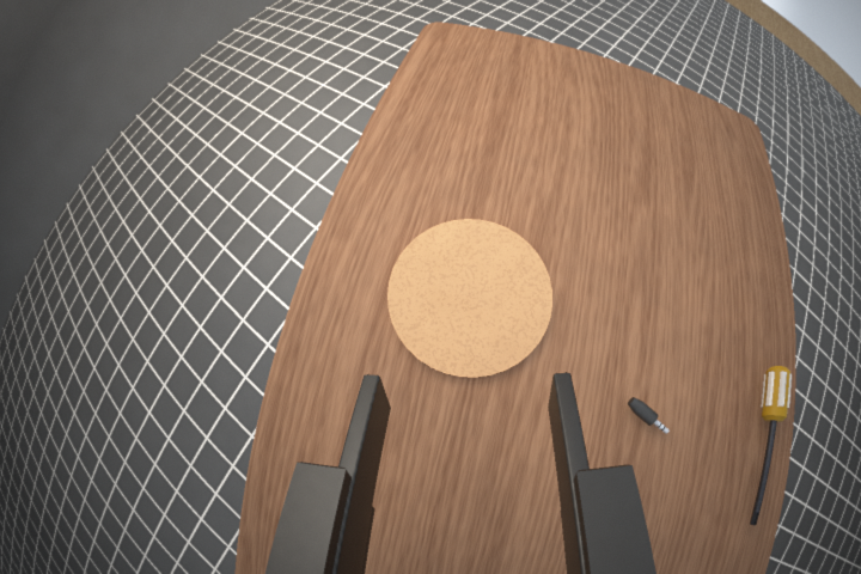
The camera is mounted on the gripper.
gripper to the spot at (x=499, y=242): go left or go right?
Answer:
Right
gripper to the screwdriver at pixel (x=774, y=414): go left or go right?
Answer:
Right
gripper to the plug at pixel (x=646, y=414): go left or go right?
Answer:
Right
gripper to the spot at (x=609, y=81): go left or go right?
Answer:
Right
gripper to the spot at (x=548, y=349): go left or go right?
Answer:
Right
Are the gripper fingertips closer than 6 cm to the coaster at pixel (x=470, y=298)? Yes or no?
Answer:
No
